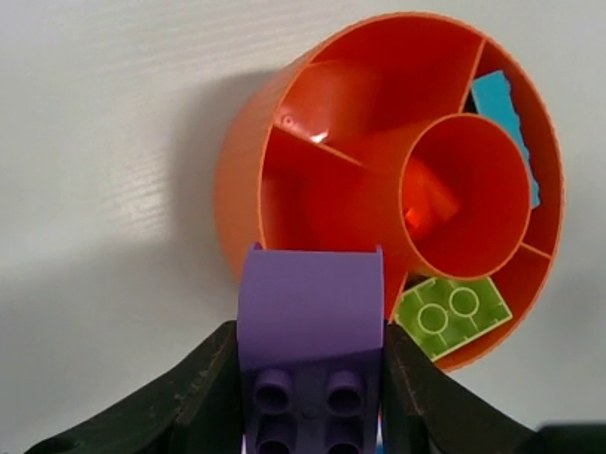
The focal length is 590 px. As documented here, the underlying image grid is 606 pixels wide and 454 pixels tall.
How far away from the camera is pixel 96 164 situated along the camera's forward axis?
10.93 inches

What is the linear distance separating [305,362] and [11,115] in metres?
0.200

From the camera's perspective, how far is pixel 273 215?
28.5 centimetres

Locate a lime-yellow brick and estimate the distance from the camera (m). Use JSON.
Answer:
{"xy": [453, 308], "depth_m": 0.247}

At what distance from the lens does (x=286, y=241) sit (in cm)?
28.4

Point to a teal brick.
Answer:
(506, 112)

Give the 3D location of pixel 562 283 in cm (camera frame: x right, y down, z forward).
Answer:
(17.9, 3.9, 39.0)

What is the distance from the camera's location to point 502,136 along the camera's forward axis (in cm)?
22.2

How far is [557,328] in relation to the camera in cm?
39.0

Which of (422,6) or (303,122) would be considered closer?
(303,122)

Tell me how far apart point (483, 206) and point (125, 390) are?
7.45 inches

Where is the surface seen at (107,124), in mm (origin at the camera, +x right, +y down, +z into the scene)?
(-90, -47, 279)

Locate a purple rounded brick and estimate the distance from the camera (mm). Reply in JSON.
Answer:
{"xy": [308, 335], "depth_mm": 131}

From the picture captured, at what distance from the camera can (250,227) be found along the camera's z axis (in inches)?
8.59

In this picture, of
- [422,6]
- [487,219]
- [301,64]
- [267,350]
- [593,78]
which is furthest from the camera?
[593,78]

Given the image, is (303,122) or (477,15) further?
(477,15)

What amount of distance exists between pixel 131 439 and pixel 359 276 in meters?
0.073

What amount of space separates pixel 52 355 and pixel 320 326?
18.8cm

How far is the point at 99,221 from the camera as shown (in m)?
0.279

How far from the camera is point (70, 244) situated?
0.274 m
